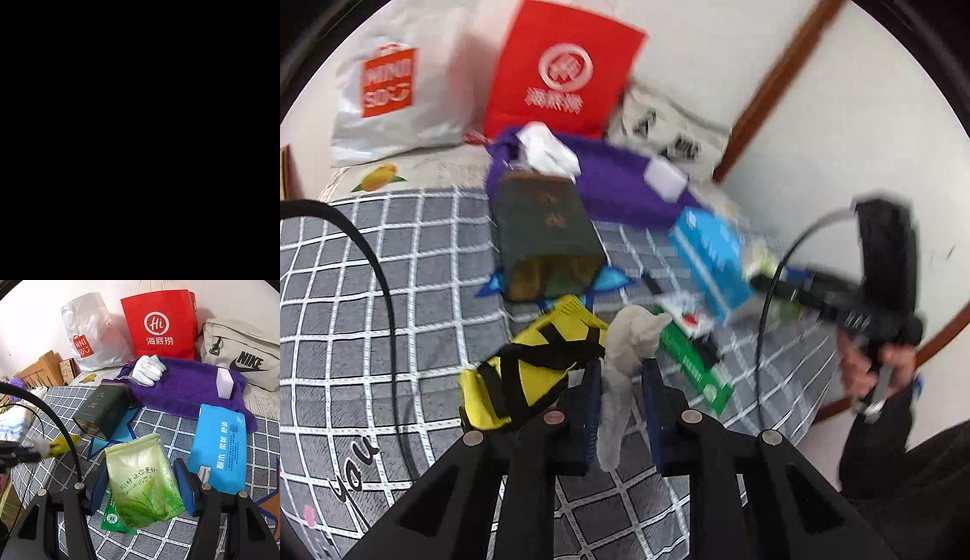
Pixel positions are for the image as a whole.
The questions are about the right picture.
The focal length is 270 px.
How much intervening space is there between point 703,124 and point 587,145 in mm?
307

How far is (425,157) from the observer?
0.275 m

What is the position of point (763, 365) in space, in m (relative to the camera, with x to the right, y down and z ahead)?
(0.190, 0.089, 0.309)

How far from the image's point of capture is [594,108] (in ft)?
1.265

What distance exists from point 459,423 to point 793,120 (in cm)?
98.3

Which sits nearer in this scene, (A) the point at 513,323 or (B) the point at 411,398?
(B) the point at 411,398

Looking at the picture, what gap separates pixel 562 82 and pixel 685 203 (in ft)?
1.028

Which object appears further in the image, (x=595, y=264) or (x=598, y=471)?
(x=595, y=264)

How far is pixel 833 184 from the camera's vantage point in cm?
49.5

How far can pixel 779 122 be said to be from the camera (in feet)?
1.907

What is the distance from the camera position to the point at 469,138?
0.330m

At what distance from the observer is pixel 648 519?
0.150m

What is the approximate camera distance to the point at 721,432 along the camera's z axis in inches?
2.64

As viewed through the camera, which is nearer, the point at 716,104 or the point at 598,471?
the point at 598,471

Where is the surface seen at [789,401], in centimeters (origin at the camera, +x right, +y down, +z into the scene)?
(22.5, 13.6, 28.1)

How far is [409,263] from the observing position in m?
0.187

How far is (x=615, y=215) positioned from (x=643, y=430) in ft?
0.835
